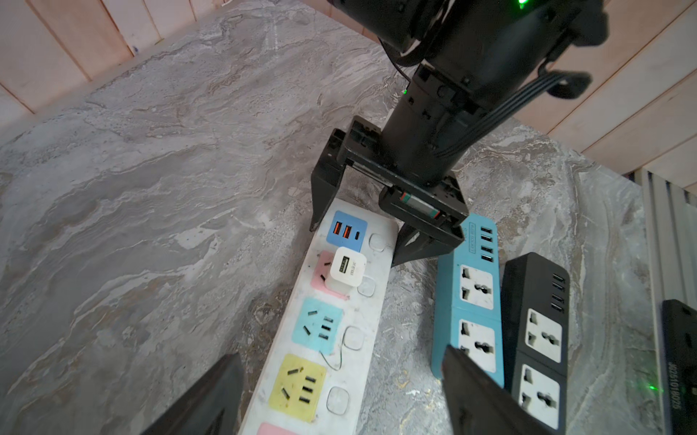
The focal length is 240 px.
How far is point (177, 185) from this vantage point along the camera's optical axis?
0.856 feet

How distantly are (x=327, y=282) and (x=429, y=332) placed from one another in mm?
120

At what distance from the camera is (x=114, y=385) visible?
0.187 m

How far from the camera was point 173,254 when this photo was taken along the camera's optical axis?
0.761ft

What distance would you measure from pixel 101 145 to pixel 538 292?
481 mm

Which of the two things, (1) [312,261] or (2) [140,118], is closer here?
(1) [312,261]

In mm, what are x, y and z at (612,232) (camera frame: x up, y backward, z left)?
(-13, -336, -374)

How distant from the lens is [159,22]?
1.173ft

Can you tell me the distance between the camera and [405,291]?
25.4 centimetres

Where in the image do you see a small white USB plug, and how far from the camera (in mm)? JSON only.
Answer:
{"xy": [347, 273], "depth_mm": 192}

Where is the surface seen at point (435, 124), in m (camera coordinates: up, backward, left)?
(0.055, -0.145, -0.056)

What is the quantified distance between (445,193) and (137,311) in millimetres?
270

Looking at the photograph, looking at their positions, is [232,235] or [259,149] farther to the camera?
[259,149]

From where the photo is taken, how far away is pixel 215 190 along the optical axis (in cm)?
26.5

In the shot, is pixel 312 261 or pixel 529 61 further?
pixel 312 261

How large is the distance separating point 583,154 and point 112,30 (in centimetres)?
70.4

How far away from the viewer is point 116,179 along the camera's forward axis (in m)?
0.253

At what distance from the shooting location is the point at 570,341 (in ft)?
0.859
